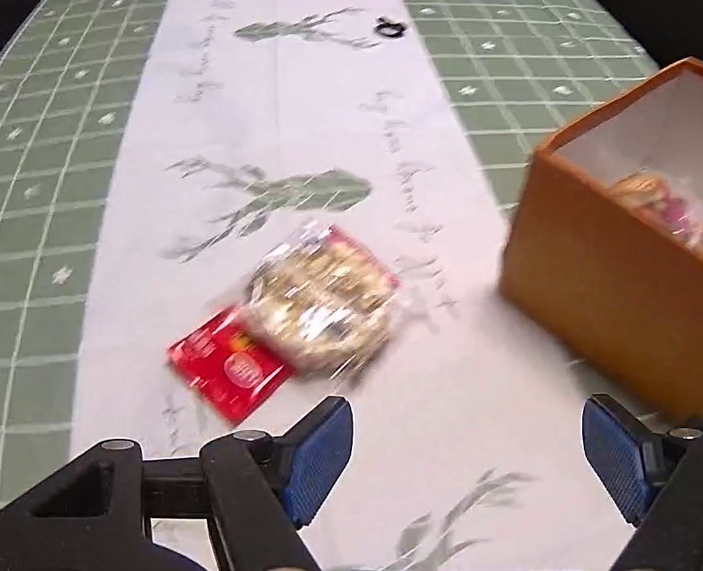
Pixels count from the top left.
<question>Between pixel (x=297, y=273) and pixel (x=694, y=44), which is nearer the lens?</question>
<answer>Pixel (x=297, y=273).</answer>
<question>Quick check: how far is pixel (x=440, y=332) from pixel (x=297, y=273)? Answer in m.</question>
<answer>0.092 metres.</answer>
<question>Taking 0.1 metres as the threshold, is pixel (x=644, y=381) beyond it from the camera?</question>
<answer>Yes.</answer>
<question>Relative to the camera, is pixel (x=520, y=160) farther off than pixel (x=318, y=423)?</question>
<answer>Yes.</answer>
<question>Judge whether pixel (x=520, y=12) lies more than 1 metre away from the camera.</question>
<answer>No.</answer>
<question>What distance is pixel (x=440, y=332) from the camera at? Answer in m.</question>
<answer>0.360 metres.</answer>
